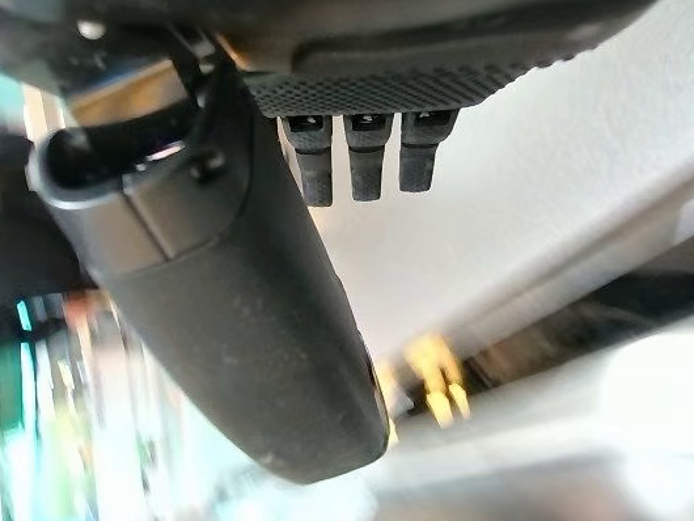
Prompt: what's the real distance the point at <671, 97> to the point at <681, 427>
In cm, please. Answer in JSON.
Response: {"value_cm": 14.1}

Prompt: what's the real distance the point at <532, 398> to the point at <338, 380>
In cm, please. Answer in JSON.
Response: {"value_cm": 16.8}

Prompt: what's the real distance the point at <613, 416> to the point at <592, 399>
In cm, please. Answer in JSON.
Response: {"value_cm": 1.0}

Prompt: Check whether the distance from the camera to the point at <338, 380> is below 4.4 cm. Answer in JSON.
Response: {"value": false}

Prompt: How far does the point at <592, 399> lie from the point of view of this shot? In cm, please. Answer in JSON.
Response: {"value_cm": 18.7}

